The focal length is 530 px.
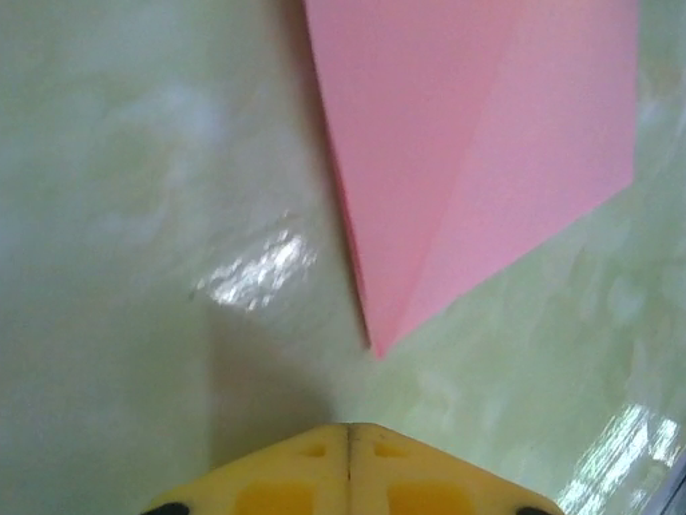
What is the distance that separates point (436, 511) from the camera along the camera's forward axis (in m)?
0.072

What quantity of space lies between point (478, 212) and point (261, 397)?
2.21 inches

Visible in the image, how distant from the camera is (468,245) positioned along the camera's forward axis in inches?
4.22

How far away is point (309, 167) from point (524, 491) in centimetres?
5.4

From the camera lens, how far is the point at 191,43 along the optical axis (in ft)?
0.215

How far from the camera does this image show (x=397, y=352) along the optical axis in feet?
0.333

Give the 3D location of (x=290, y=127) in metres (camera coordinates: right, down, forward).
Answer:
(-0.008, -0.019, 0.077)

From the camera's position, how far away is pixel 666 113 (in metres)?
0.149

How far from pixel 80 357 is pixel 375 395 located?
2.12 inches

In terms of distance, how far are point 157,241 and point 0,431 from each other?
2.9 centimetres

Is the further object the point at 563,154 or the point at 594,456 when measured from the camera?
the point at 594,456

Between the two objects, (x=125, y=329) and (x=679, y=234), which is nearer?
(x=125, y=329)

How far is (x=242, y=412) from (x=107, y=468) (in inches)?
0.81

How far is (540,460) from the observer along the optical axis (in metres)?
0.149

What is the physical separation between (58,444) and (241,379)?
0.026m

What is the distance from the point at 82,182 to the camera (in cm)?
6.2

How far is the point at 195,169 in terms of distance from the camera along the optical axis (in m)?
0.070

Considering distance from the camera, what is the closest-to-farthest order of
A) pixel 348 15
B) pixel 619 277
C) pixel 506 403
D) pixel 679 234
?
1. pixel 348 15
2. pixel 506 403
3. pixel 619 277
4. pixel 679 234

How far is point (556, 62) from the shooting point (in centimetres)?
11.2

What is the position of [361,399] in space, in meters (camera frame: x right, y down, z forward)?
(0.003, 0.026, 0.098)

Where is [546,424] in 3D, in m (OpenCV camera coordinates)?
(0.057, 0.047, 0.146)

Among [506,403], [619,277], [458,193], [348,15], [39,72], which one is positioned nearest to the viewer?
[39,72]

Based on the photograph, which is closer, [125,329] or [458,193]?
[125,329]
